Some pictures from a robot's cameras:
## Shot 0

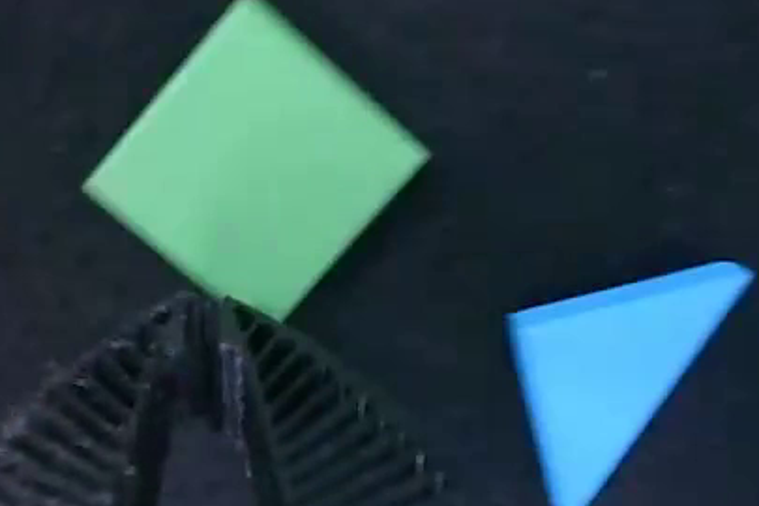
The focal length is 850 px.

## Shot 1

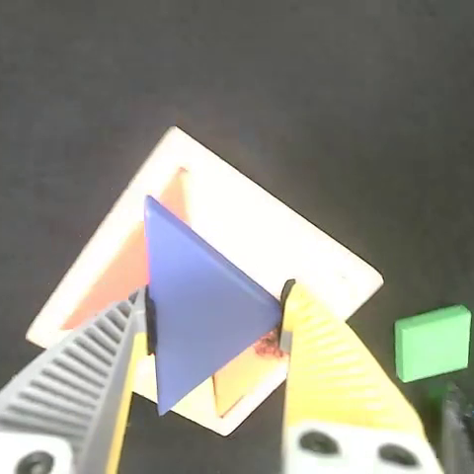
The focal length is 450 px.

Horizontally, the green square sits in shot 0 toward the left.
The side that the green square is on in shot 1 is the right.
